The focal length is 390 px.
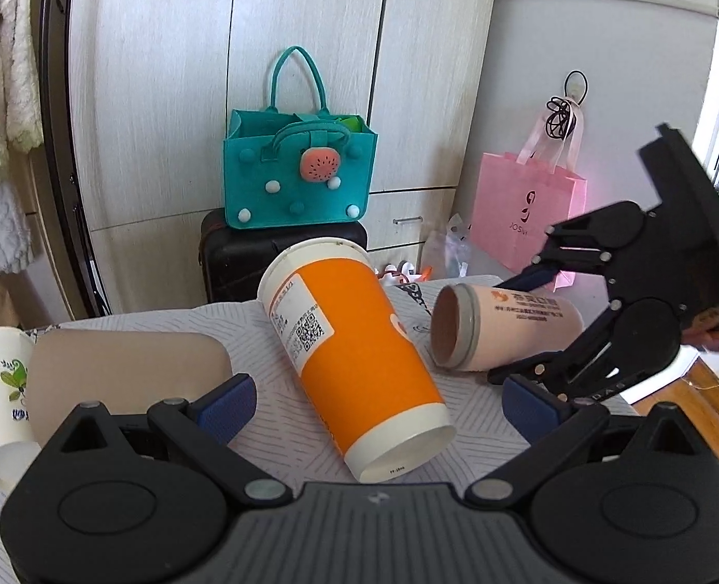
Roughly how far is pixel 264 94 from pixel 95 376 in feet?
2.48

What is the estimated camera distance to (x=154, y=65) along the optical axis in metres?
0.59

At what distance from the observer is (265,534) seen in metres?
0.05

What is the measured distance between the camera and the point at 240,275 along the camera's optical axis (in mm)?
731

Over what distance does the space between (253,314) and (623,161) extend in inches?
29.38

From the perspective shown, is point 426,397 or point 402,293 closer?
point 426,397

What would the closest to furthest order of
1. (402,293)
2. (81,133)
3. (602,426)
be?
(602,426), (402,293), (81,133)

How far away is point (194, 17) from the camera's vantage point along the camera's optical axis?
0.57 metres

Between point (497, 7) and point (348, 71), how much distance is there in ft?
1.70

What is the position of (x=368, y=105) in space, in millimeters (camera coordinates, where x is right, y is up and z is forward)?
(19, 449, 857)

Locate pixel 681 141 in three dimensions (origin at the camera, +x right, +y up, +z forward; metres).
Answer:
(0.161, 0.076, 0.132)

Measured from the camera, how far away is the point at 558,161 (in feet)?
2.44

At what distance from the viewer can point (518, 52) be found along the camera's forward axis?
2.688 feet

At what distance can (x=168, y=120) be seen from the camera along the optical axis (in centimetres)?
67.5

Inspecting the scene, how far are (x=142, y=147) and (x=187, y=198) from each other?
16.1cm

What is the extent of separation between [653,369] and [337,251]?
19.5 centimetres

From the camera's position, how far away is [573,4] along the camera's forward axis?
0.61 m

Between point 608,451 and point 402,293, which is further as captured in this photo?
point 402,293

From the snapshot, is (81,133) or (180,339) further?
(81,133)

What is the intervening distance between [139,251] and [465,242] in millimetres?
861

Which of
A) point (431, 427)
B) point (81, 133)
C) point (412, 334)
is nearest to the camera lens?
point (431, 427)

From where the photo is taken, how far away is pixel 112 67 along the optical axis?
54.9cm

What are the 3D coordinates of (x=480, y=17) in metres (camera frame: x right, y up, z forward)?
(0.319, 0.744, 0.817)
